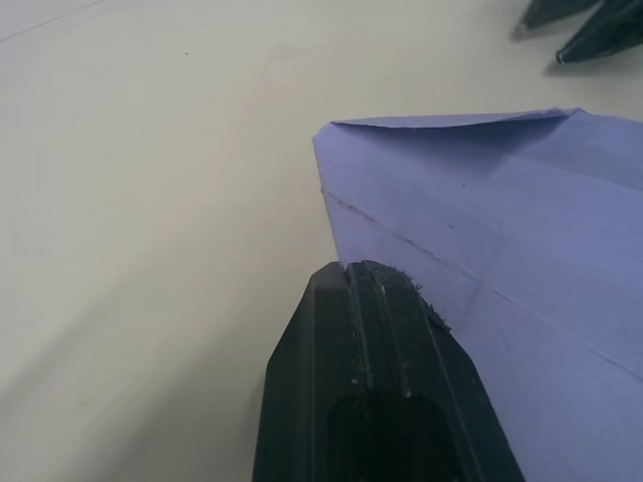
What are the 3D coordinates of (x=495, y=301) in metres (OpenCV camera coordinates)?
(0.042, 0.015, 0.095)

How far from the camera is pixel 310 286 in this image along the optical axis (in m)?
0.078

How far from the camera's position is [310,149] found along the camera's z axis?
132 mm

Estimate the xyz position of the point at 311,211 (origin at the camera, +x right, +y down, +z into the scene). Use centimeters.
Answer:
(-0.3, -0.8, 11.7)

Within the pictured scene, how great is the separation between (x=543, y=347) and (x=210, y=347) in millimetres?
75

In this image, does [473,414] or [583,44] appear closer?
[473,414]

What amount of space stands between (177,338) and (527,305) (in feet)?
0.274

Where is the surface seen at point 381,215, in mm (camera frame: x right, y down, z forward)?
(17, -7, 111)

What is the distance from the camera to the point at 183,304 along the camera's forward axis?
97 mm

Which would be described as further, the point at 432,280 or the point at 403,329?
the point at 432,280

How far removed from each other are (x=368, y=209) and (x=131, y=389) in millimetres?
74

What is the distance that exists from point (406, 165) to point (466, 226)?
2.7 centimetres

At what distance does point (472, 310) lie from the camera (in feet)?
0.310

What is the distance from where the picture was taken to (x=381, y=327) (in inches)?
2.50

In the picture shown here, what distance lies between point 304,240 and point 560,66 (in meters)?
0.151

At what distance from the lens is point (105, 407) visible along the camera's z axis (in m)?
0.084

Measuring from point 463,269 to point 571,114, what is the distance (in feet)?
0.269

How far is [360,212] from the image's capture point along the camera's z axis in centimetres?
11.2

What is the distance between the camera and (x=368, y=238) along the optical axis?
107mm

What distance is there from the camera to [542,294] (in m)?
0.095

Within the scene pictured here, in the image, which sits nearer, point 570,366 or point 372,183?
point 570,366

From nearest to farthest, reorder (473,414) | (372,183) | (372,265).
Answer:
1. (473,414)
2. (372,265)
3. (372,183)

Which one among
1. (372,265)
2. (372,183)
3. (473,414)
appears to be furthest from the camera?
(372,183)
